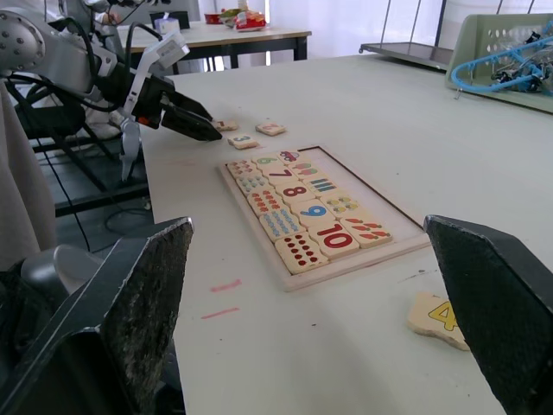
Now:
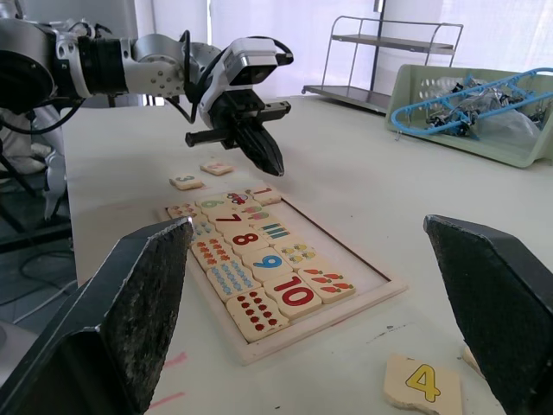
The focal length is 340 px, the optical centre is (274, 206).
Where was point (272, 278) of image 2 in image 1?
[316, 225]
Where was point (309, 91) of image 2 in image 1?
[367, 50]
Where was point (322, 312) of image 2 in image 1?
[359, 254]
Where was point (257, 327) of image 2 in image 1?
[300, 262]
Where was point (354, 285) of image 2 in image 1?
[391, 234]
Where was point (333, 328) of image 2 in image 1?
[368, 268]
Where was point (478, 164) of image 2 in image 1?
[546, 122]
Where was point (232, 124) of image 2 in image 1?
moved
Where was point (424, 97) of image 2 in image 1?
[492, 50]
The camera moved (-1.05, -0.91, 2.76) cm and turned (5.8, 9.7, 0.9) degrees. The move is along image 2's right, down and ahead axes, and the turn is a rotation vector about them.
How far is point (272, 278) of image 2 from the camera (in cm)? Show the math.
Match in image 1: (316, 225)
Lens distortion: small
Without the rotation = (316, 225) rotated by (-5.8, -9.7, -0.9) degrees = (259, 259)
Parallax in y = 259 - 278 = -19 px
Pixels from centre = 259 - 206 = 53 px
Depth = (focal length * move down - pixels from centre * move ahead) / parallax = (340 * (-0.91) - 53 * 2.76) / (-19) = (-309.4 - 146.28) / (-19) = -455.68 / (-19) = 24.0 cm
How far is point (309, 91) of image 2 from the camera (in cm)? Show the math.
Match in image 1: (367, 50)
Lens distortion: small
Without the rotation = (367, 50) rotated by (-5.8, -9.7, -0.9) degrees = (303, 93)
Parallax in x = 303 - 309 = -6 px, too small to triangulate
Estimated depth ~ 88.6 cm
